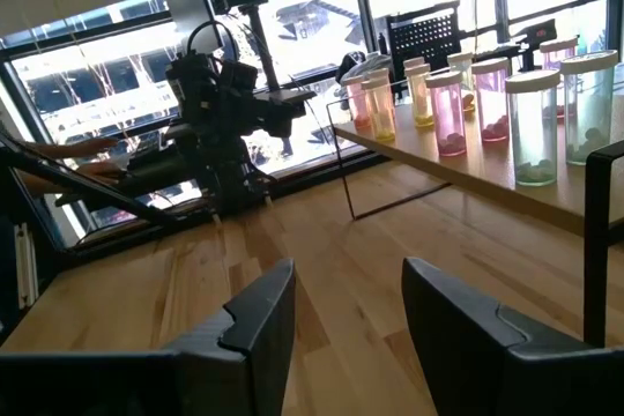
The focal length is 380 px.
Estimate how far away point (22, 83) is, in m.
3.161
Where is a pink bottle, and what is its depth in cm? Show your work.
Pixel: (444, 84)
Opposite edges: (443, 75), (448, 155)
Span in the image = √((448 − 443)² + (155 − 75)²) = 80 px
Real span ≈ 6.3 cm
Depth = focal length × real span / span in the image = 380 × 6.3 / 80 = 29.9 cm
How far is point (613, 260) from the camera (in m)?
0.365
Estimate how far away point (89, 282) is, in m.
0.615
